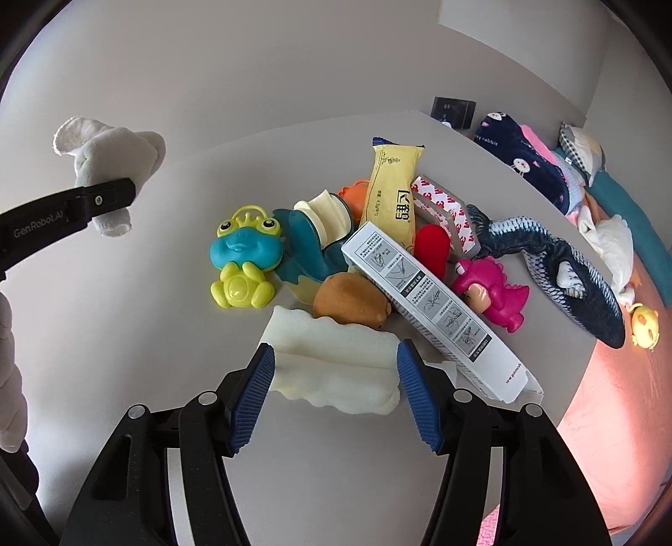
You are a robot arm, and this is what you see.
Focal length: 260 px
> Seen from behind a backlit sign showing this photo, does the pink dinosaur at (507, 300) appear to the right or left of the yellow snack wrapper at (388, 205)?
left
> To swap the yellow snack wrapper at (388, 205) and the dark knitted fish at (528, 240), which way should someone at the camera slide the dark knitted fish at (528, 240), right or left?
left
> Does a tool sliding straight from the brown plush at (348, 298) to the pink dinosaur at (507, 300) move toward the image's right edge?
yes
